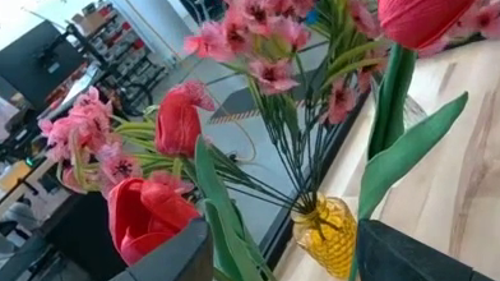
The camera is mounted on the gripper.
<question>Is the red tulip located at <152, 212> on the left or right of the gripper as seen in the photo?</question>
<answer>left</answer>
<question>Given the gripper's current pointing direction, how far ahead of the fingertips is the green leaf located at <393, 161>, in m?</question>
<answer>0.080</answer>
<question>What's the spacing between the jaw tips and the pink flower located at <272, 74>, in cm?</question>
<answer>19.3</answer>
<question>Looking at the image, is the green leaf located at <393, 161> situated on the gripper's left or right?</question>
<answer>right</answer>
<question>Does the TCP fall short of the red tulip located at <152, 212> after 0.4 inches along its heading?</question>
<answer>Yes.</answer>
